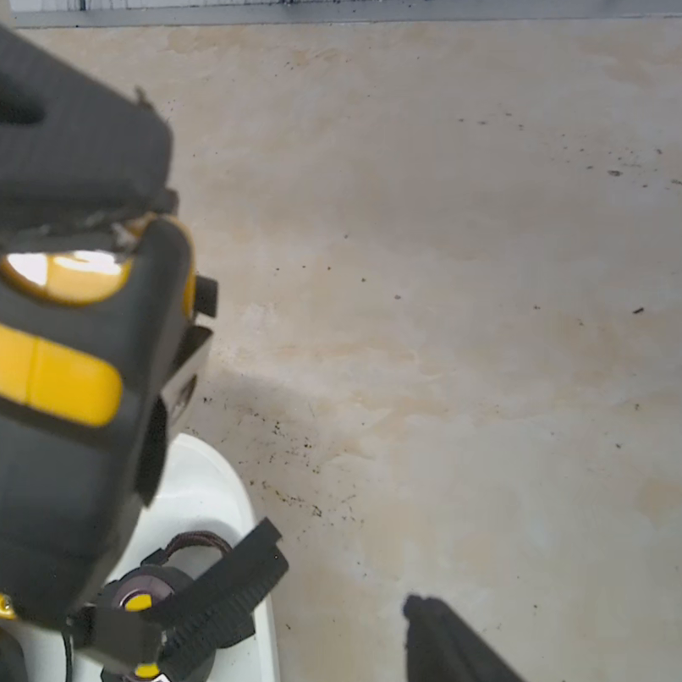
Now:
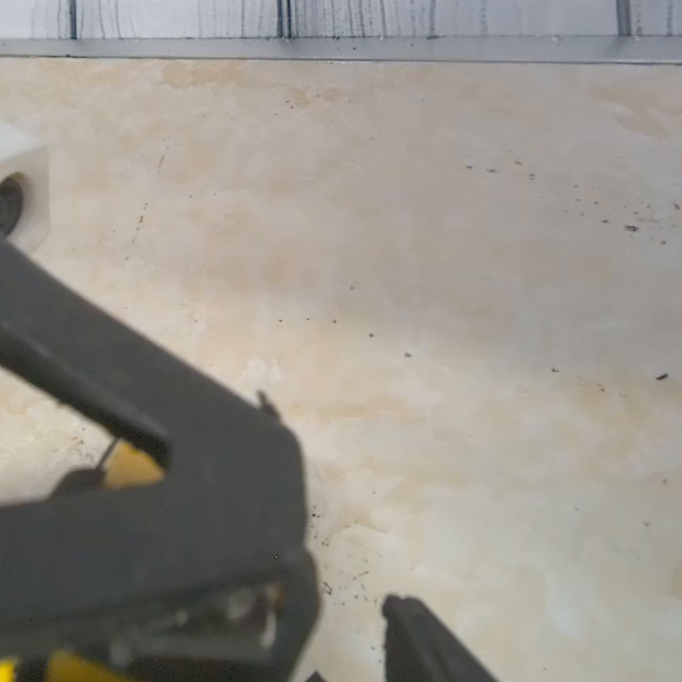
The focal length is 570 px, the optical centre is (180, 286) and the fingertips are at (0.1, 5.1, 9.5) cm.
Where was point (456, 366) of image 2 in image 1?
[444, 306]
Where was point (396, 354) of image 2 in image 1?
[387, 296]
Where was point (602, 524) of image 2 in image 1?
[576, 446]
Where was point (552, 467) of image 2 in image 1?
[531, 396]
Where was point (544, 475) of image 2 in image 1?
[523, 404]
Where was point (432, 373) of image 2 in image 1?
[421, 313]
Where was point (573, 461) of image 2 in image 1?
[551, 390]
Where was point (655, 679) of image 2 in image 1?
[620, 583]
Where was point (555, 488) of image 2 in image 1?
[533, 415]
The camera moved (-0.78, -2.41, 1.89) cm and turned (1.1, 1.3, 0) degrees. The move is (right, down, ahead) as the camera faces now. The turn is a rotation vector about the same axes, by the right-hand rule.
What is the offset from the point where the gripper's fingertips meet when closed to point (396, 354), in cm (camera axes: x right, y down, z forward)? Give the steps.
Match in image 1: (387, 296)
Lens distortion: small, but non-square pixels can throw off triangulation
Depth ≈ 33.0 cm
Right of the camera ≈ 12.5 cm
Down from the camera ≈ 3.7 cm
From the fingertips = (right, down, depth) - fingertips = (12.5, 3.7, 33.0) - (0.1, 5.1, 9.5) = (12.4, -1.4, 23.5) cm
Between the fingers? no
